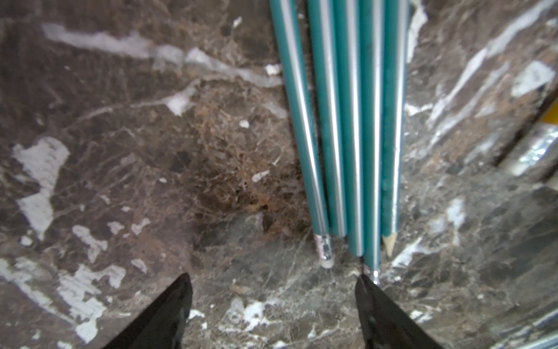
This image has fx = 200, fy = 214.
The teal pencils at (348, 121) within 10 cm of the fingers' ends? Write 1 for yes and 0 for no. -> 1
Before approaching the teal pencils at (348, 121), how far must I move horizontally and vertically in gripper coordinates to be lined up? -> right: 2.7 cm, then up: 7.2 cm
